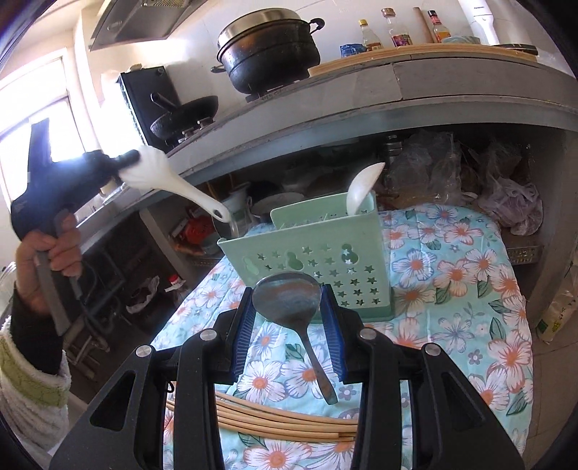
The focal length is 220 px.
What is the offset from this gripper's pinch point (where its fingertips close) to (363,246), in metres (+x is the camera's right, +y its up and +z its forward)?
(0.069, 0.030, 0.064)

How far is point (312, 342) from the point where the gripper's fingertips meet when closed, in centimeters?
14.1

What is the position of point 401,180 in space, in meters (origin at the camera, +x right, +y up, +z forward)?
(0.284, 0.143, 0.483)

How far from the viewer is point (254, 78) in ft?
1.475

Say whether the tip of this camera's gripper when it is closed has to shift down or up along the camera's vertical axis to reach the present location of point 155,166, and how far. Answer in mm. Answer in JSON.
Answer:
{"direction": "up", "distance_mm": 122}

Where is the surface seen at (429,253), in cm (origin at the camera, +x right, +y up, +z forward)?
(20.7, -2.2, 27.4)

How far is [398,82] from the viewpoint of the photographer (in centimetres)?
21.6

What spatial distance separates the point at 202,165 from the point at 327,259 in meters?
0.377

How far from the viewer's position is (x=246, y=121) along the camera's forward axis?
34.8cm

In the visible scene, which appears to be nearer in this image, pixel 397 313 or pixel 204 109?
pixel 397 313

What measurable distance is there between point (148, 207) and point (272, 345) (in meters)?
0.818

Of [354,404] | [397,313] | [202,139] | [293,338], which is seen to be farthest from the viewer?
[202,139]

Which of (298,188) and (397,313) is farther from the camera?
(298,188)

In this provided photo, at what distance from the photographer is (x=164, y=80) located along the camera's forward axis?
87.9 cm

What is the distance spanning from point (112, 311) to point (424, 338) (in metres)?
1.516

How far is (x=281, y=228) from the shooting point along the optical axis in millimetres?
286

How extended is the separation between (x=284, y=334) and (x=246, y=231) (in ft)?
1.801

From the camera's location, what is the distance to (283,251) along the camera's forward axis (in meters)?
0.228

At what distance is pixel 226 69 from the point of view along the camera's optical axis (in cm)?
48.1

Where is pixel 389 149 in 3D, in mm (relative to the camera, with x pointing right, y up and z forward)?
(360, 311, 674)

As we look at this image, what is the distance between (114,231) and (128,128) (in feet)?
1.939

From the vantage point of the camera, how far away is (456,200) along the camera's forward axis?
403 millimetres

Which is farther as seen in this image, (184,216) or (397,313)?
(184,216)

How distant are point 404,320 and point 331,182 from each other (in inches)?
20.39

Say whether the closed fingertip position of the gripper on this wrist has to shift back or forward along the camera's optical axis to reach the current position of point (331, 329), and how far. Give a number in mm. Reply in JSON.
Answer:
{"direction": "back", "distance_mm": 40}

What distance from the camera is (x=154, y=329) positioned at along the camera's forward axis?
95.1 centimetres

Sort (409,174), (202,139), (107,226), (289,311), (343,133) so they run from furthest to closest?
(107,226) > (409,174) > (202,139) > (343,133) > (289,311)
